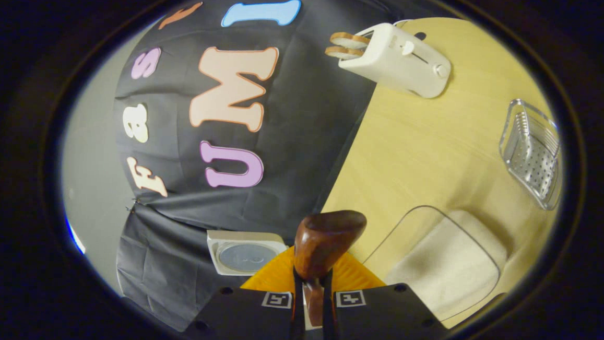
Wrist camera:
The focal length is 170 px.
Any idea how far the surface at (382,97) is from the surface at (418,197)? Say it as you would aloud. Three hundred fifty-seven millimetres.
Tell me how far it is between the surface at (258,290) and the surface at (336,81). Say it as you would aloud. Six hundred sixty-six millimetres.
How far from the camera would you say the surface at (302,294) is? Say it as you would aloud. Sixty-eight millimetres.
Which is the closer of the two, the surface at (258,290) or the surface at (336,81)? The surface at (258,290).
